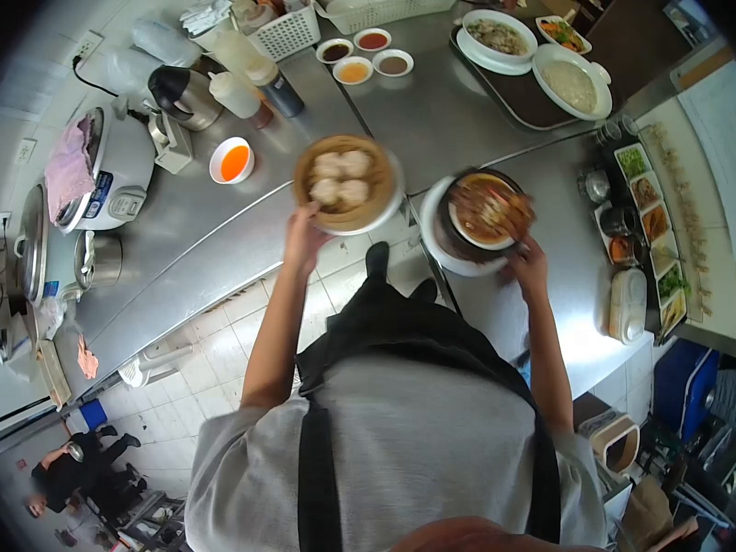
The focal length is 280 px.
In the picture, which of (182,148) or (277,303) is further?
(182,148)

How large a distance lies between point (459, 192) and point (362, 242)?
0.96 m

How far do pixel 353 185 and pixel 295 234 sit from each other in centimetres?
12.0

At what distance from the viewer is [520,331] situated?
1.649ft

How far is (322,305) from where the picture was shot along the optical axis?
4.559ft

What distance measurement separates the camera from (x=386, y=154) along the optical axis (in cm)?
44.5

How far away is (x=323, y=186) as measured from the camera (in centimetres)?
44.0

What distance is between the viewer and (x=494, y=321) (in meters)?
0.51

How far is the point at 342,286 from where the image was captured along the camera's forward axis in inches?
53.91

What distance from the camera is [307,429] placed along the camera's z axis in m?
0.19

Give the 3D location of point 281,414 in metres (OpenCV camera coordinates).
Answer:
(-0.074, 0.117, 0.212)

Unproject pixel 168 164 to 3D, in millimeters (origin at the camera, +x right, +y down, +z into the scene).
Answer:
(-501, -289, 544)

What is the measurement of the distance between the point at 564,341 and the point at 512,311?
0.517ft

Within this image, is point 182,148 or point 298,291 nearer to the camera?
point 298,291

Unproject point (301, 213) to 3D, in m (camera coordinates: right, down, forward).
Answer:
(-0.104, -0.098, 0.431)

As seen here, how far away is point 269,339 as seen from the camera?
0.40 meters

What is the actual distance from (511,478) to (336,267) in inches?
48.97

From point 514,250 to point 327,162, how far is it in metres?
0.36

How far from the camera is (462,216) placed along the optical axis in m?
0.39

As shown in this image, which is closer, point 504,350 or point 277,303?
point 277,303

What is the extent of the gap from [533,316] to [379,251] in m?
0.92
